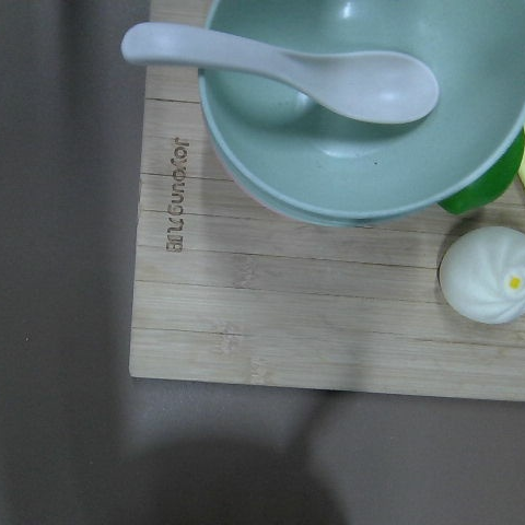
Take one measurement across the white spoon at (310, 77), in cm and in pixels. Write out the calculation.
True size ≈ 15.0 cm
Edge pixels: (122, 53), (437, 94)
Size in pixels = √((437 - 122)² + (94 - 53)²) = 318 px
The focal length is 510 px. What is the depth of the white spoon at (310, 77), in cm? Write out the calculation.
Depth = focal length · true size / size in pixels = 510 · 15.0 / 318 = 24.1 cm
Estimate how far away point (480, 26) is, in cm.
22.2
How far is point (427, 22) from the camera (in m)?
0.239
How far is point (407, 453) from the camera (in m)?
0.351
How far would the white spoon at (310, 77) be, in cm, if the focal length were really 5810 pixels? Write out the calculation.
Depth = focal length · true size / size in pixels = 5810 · 15.0 / 318 = 274.1 cm
